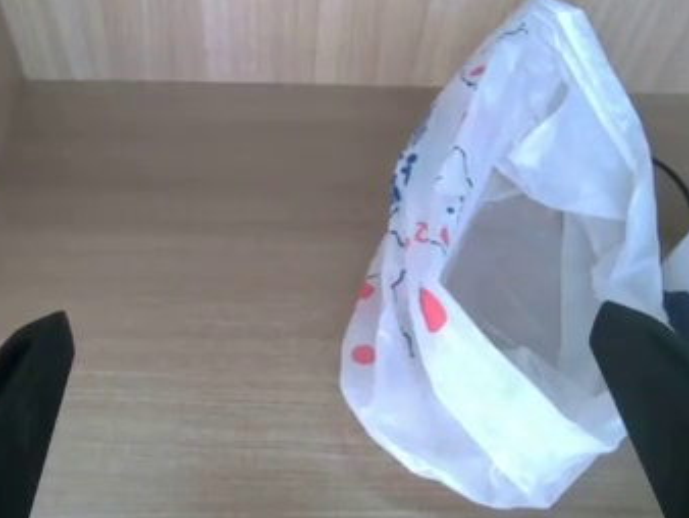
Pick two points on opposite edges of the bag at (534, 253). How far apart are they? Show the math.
Physical size ~ 20.1 cm
Edge pixels: (390, 211), (660, 291)
Size in the image = sqrt((660 - 390)**2 + (291 - 211)**2) = 282 px
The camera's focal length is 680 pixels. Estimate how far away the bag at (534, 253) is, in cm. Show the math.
Distance from the camera = focal length * physical size / size in the image = 680 * 20.1 / 282 = 48.5 cm
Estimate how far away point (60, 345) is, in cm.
12.2
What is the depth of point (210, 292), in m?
0.51
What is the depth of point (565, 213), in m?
0.53
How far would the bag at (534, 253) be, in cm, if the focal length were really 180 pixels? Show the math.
Distance from the camera = focal length * physical size / size in the image = 180 * 20.1 / 282 = 12.8 cm
